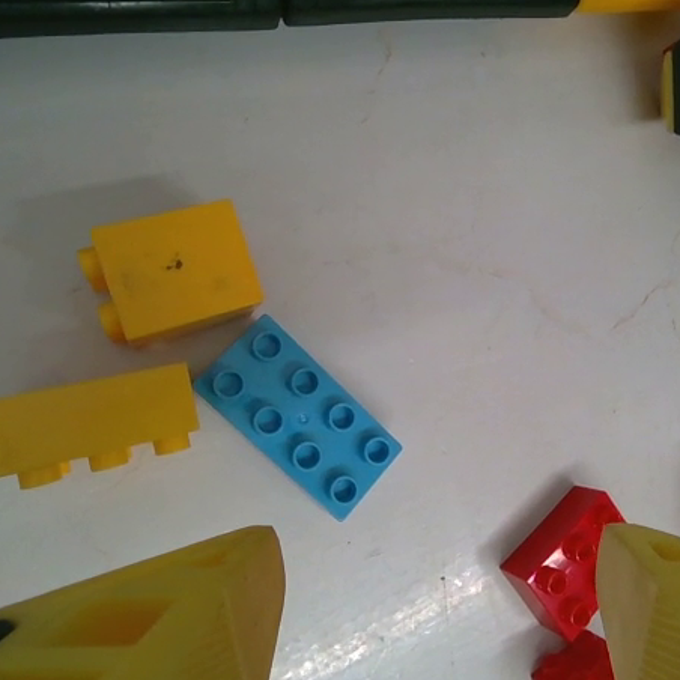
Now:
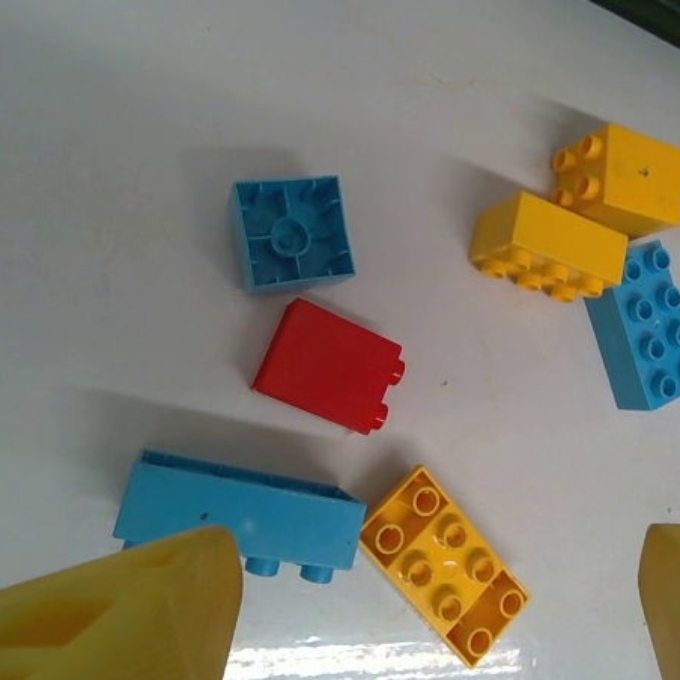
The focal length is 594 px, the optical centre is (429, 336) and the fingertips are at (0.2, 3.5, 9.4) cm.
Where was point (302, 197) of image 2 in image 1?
out of view
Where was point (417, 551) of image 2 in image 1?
out of view
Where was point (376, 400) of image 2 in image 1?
out of view
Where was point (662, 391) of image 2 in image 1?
[336, 500]
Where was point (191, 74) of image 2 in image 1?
out of view
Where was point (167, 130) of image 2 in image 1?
out of view
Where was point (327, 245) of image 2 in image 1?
out of view
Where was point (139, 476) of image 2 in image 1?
out of view
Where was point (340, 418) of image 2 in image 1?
out of view
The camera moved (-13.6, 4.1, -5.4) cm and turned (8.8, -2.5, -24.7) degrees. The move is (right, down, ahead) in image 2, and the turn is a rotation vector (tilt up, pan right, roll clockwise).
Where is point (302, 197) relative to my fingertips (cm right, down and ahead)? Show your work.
Same point in image 1: out of view, so can't triangulate
Estimated depth: about 18.0 cm
Right of the camera = (x - centre x) * depth / focal length = (302 - 429) * 18.0 / 594 = -3.8 cm
Down from the camera = (y - centre y) * depth / focal length = (197 - 336) * 18.0 / 594 = -4.2 cm
Offset = (right, down, depth) - fingertips = (-3.8, -4.2, 18.0) - (0.2, 3.5, 9.4) = (-4.0, -7.7, 8.6) cm
Is that point where the fingertips would close? no
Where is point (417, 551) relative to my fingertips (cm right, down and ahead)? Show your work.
Same point in image 1: out of view, so can't triangulate
Estimated depth: about 19.0 cm
Right of the camera = (x - centre x) * depth / focal length = (417 - 429) * 19.0 / 594 = -0.4 cm
Down from the camera = (y - centre y) * depth / focal length = (551 - 336) * 19.0 / 594 = 6.9 cm
Offset = (right, down, depth) - fingertips = (-0.4, 6.9, 19.0) - (0.2, 3.5, 9.4) = (-0.6, 3.4, 9.6) cm
Is that point where the fingertips would close? no
